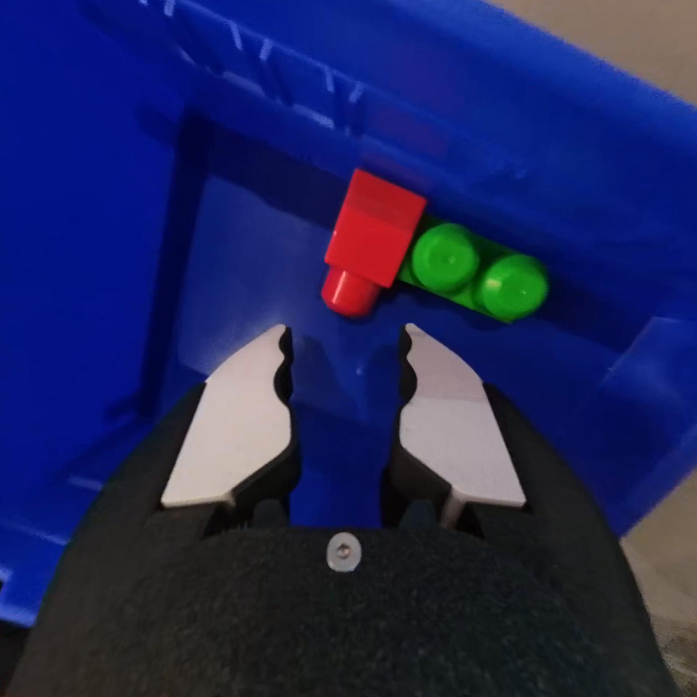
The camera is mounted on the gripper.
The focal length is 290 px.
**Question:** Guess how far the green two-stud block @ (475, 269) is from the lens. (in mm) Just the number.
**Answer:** 118

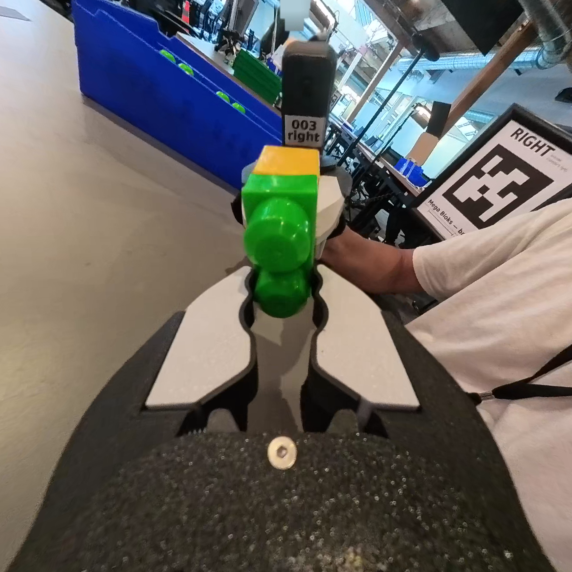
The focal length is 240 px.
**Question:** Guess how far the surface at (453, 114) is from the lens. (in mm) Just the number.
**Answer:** 3377

